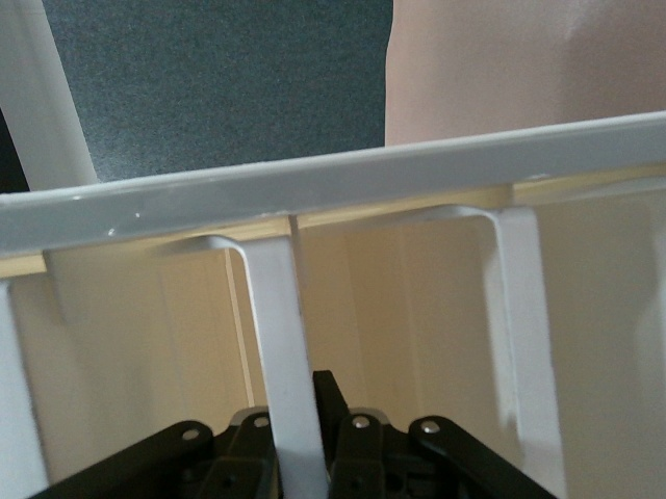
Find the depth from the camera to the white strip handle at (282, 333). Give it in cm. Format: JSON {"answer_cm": 10.3}
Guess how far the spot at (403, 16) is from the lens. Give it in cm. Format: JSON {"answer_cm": 43.7}
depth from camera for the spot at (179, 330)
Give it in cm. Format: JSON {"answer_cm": 17.9}
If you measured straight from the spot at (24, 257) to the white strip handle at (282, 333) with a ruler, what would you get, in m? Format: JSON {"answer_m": 0.067}
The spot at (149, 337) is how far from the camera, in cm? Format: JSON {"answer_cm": 15.3}
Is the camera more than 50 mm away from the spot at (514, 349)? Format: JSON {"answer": true}
